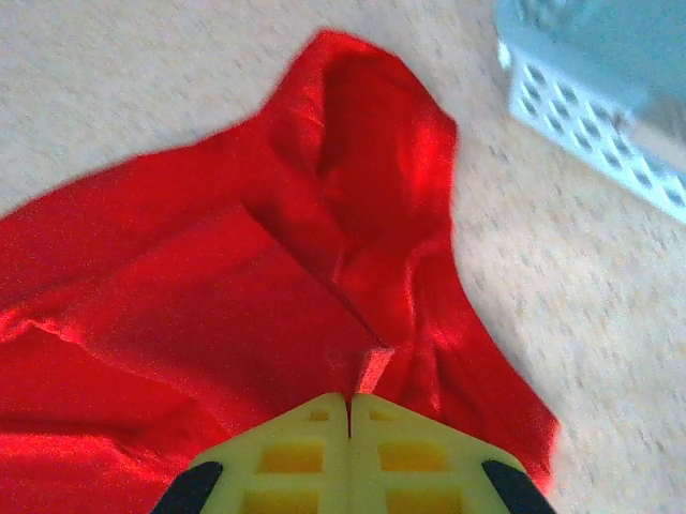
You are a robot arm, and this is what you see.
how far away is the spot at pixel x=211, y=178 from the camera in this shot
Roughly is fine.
Roughly 27 centimeters from the viewpoint.
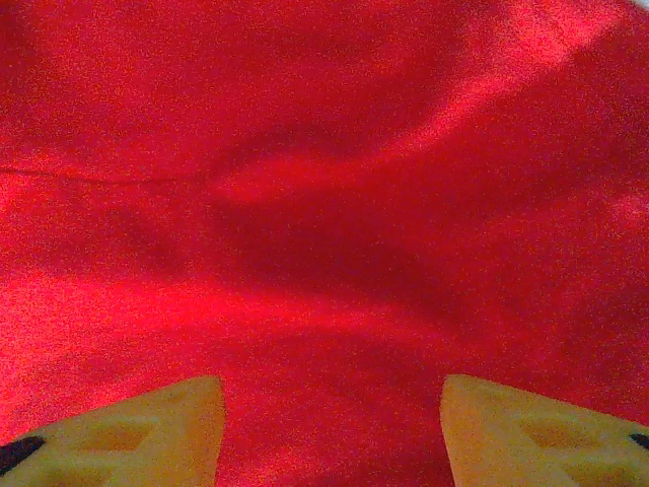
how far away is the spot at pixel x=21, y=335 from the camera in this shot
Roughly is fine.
Roughly 15 centimeters from the viewpoint.
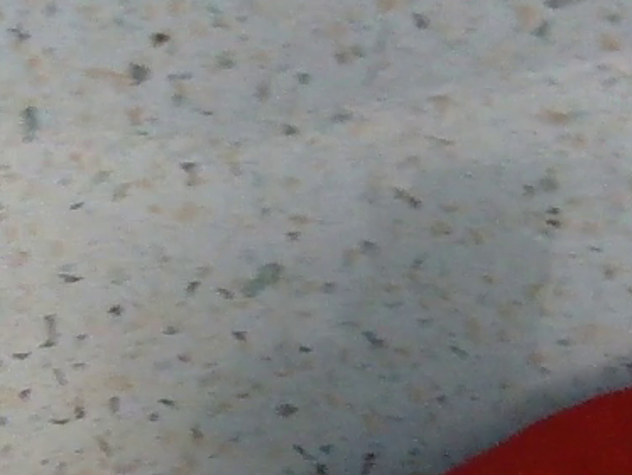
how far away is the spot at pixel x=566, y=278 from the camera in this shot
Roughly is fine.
Roughly 10 centimeters from the viewpoint.
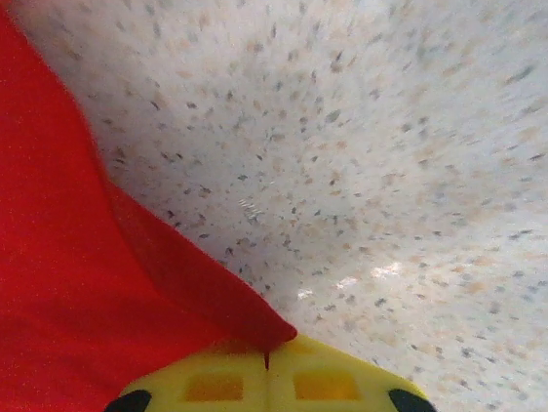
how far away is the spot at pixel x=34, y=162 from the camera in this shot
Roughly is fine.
Roughly 10 centimeters from the viewpoint.
